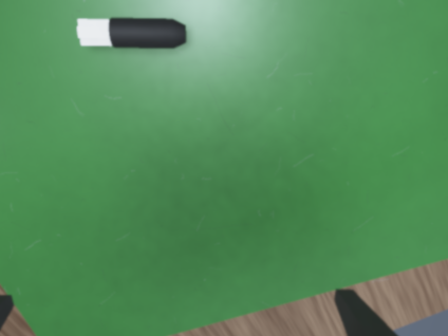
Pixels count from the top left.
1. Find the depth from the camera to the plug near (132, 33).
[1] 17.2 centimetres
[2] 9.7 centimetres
1
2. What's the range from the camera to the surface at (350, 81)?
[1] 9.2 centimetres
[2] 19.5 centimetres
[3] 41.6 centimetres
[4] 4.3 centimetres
2
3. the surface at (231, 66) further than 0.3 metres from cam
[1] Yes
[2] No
2
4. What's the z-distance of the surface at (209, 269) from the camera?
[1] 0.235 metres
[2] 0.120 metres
1
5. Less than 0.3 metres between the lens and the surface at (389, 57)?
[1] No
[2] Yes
2
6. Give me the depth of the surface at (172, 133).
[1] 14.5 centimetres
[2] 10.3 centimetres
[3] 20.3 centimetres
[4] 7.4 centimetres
3
